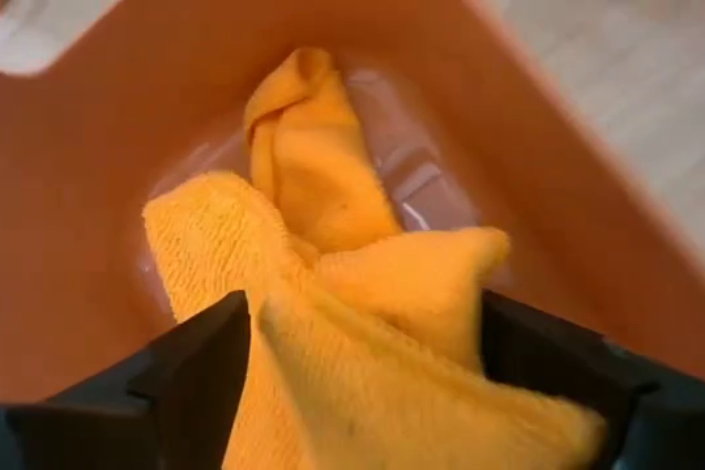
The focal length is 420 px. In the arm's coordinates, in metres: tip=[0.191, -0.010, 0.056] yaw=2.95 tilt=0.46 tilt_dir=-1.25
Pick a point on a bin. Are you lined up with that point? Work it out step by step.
Bin: pixel (41, 154)
Spot straight below the gripper: (385, 290)
Error right in the image ~ -0.112 m
Error up in the image ~ 0.051 m
Image right, in the arm's axes = (cos(yaw), sin(yaw)) = (cos(2.95), sin(2.95)) = (-0.982, 0.190)
Image up, in the arm's axes = (-sin(yaw), cos(yaw)) = (-0.190, -0.982)
Move = error right * image right + error up * image up = -0.112 * (-0.982, 0.190) + 0.051 * (-0.190, -0.982) = (0.100, -0.071) m
New position = tip + move = (0.191, -0.010) + (0.100, -0.071) = (0.291, -0.081) m
Length of the move = sqrt(0.100**2 + (-0.071)**2) = 0.123 m
Lined up (within 0.02 m)? 0.123 >= 0.02, so no
